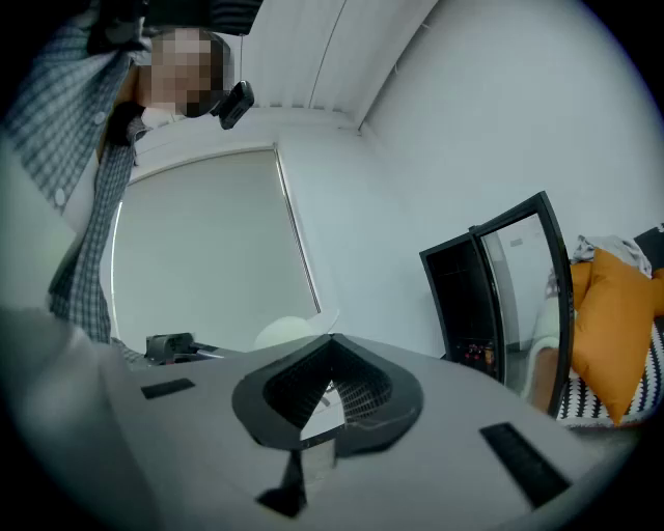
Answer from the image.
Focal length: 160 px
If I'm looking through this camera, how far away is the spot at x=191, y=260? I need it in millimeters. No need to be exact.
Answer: 894 millimeters
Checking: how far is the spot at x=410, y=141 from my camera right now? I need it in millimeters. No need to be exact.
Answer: 1070 millimeters
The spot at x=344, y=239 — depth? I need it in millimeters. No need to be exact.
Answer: 1076 millimeters
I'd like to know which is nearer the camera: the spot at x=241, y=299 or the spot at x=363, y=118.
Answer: the spot at x=241, y=299
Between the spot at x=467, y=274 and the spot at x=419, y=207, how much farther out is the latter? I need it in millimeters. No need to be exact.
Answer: 369 millimeters
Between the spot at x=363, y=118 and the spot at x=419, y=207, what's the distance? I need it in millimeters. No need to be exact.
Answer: 1236 millimeters
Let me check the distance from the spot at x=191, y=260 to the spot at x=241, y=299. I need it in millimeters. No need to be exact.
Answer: 472 millimeters
